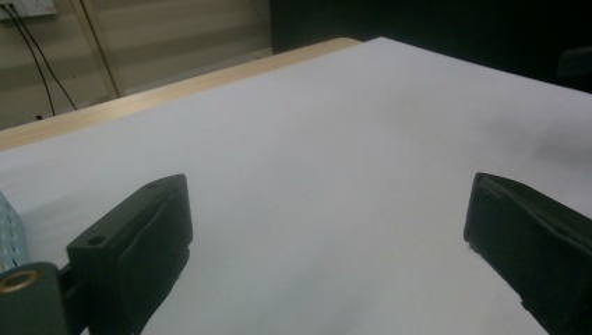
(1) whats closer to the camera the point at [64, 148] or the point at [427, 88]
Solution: the point at [64, 148]
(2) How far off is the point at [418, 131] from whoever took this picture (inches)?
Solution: roughly 14 inches
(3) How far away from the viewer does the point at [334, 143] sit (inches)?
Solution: roughly 13 inches
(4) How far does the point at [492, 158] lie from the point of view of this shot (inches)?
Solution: roughly 12 inches
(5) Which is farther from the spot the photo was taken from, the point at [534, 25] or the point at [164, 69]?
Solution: the point at [164, 69]
